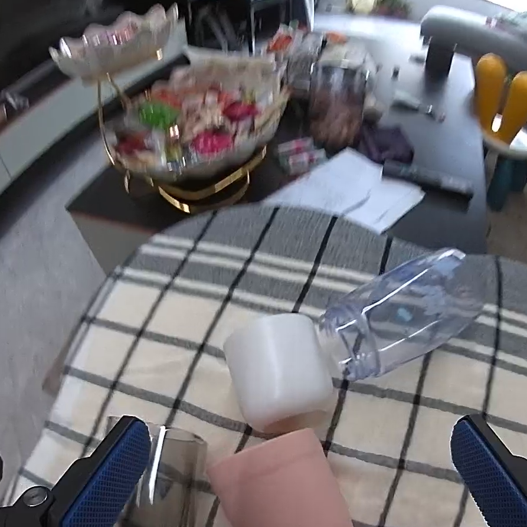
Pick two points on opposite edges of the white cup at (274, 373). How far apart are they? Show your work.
Actual size ≈ 6.2 cm
Endpoints: (233, 385), (326, 360)
Apparent size = √((326 - 233)² + (385 - 360)²) = 96 px
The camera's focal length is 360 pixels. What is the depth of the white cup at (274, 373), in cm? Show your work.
Distance from the camera = focal length · actual size / apparent size = 360 · 6.2 / 96 = 23.2 cm
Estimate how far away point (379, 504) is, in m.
0.231
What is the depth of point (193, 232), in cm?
36.4
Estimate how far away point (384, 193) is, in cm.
52.8
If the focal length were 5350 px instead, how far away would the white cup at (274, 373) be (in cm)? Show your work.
Distance from the camera = focal length · actual size / apparent size = 5350 · 6.2 / 96 = 345.5 cm
